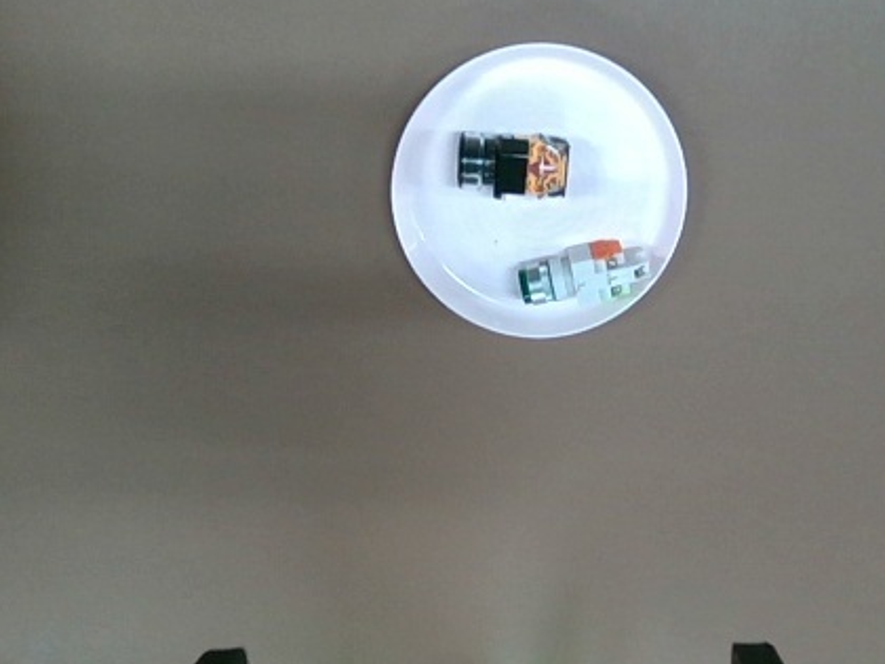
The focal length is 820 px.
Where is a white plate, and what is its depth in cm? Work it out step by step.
Location: (466, 239)
Opposite edges: (392, 190), (685, 190)
Apparent span = 685 - 392 = 293 px
Physical span: about 18.5 cm
Distance from the camera = focal length * physical span / apparent span = 820 * 18.5 / 293 = 51.8 cm
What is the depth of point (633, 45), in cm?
49.1
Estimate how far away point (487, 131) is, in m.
0.50
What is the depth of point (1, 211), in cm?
52.0
